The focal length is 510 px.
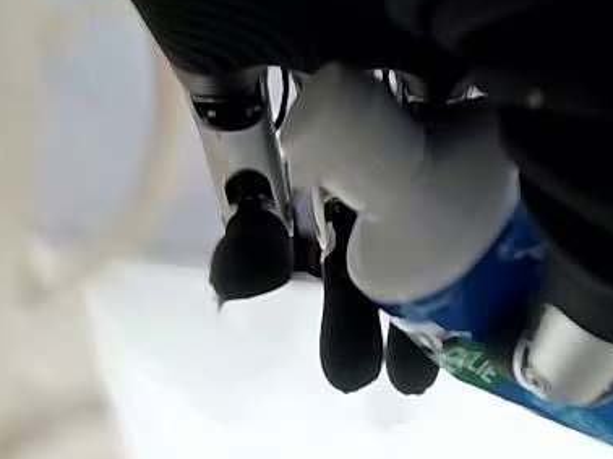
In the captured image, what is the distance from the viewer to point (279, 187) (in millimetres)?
150

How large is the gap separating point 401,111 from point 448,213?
2.1cm

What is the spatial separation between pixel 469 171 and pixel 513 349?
0.146 ft

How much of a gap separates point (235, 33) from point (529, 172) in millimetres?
53

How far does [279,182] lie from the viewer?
0.492 ft

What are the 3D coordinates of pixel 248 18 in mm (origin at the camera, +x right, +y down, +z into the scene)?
(-8, -32, 85)

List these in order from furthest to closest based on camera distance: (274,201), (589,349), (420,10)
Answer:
(274,201) → (589,349) → (420,10)

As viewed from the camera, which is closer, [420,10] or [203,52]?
[420,10]

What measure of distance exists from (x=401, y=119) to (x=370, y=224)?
0.021 meters

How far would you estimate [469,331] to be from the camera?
11.1 centimetres

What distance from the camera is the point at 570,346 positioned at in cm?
8.4

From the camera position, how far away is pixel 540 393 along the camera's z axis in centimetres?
10.2

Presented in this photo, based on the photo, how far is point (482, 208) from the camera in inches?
3.75

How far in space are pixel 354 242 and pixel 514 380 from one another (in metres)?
0.052

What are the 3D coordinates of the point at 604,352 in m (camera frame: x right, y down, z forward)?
(0.051, 0.021, 0.079)

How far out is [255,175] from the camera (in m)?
0.144

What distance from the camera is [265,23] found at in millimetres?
86

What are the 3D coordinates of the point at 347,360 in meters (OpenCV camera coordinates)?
(0.011, 0.036, 0.136)

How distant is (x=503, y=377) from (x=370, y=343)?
1.54 inches

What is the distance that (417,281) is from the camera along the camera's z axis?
0.102 meters

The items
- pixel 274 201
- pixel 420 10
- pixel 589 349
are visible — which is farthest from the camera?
pixel 274 201

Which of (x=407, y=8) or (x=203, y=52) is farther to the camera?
(x=203, y=52)

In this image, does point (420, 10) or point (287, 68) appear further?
point (287, 68)
